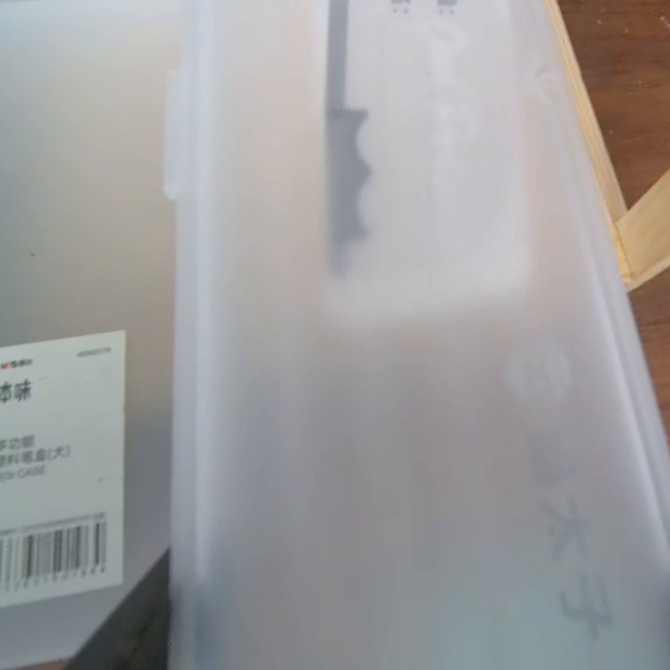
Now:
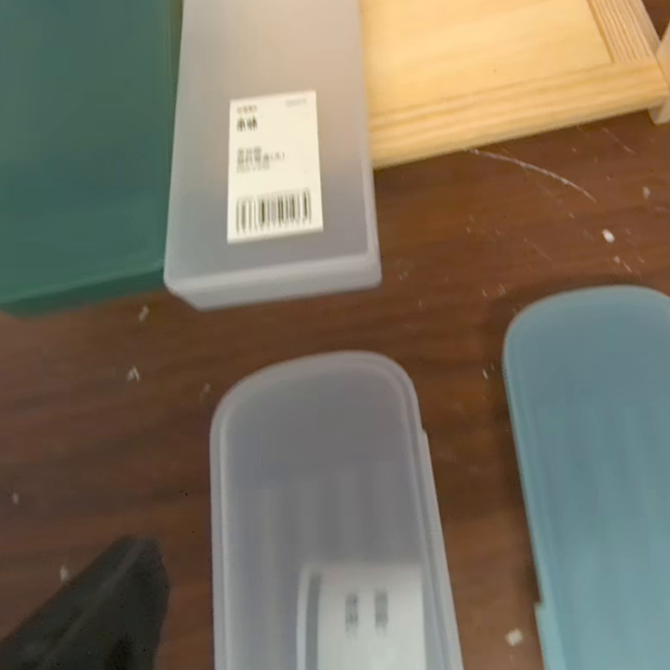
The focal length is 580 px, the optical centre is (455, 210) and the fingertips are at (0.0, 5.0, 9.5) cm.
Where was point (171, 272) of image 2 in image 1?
out of view
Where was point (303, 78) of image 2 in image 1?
[108, 309]
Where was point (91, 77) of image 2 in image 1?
out of view
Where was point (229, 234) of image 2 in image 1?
out of view
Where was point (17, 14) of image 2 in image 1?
out of view
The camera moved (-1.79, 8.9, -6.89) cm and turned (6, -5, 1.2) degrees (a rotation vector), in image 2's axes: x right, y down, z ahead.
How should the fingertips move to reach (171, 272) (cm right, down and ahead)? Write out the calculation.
In image 1: out of view, so can't triangulate
Depth: about 19.3 cm
Right of the camera: about -9.4 cm
Down from the camera: about 1.9 cm
From the fingertips = (right, down, depth) - fingertips = (-9.4, 1.9, 19.3) - (0.0, 5.0, 9.5) = (-9.4, -3.1, 9.8) cm
Between the fingers? no
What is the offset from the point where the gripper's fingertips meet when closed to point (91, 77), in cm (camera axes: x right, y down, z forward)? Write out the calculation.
In image 1: out of view, so can't triangulate
Depth: about 22.3 cm
Right of the camera: about -14.0 cm
Down from the camera: about -4.8 cm
From the fingertips = (right, down, depth) - fingertips = (-14.0, -4.8, 22.3) - (0.0, 5.0, 9.5) = (-14.0, -9.8, 12.8) cm
Between the fingers? no
